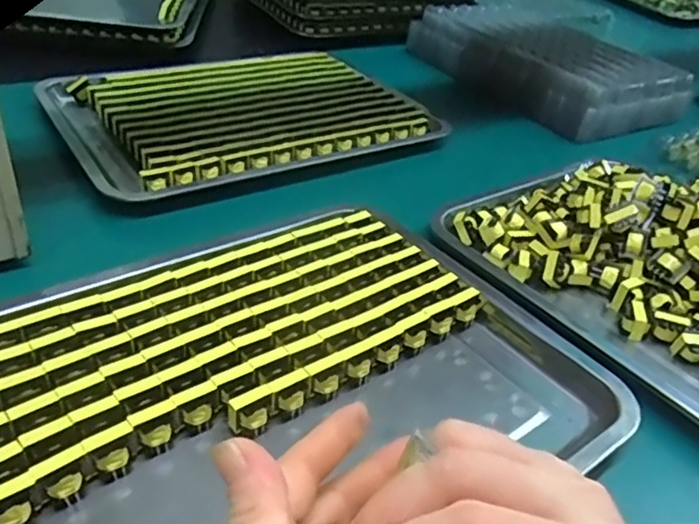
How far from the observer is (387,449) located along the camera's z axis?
9.73 inches

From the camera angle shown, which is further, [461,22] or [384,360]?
[461,22]

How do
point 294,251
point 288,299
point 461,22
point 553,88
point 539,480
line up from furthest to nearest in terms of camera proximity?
point 461,22 → point 553,88 → point 294,251 → point 288,299 → point 539,480

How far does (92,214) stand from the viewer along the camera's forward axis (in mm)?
519

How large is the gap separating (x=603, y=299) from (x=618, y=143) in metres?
0.31

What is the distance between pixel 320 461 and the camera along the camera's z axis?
223mm

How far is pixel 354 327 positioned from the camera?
1.315 ft

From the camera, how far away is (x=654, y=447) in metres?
0.36

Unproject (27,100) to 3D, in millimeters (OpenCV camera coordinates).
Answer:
(-332, -167, 631)

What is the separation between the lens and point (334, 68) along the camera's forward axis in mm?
806

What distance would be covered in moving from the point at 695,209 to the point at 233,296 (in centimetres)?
36.5

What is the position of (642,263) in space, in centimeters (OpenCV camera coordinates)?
(23.4, 0.1, 48.8)

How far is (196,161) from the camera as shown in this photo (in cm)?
55.6

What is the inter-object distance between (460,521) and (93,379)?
24.0 cm

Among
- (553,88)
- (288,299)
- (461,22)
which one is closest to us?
(288,299)

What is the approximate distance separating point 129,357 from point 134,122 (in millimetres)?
337

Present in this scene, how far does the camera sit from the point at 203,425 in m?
0.35

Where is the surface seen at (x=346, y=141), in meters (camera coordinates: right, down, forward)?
(-0.003, -0.125, 0.632)

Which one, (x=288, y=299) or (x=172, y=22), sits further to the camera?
(x=172, y=22)

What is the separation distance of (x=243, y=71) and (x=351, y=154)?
0.696 feet

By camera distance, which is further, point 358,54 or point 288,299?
point 358,54

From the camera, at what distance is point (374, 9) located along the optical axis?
963 mm

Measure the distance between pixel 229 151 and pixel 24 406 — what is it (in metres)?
0.33
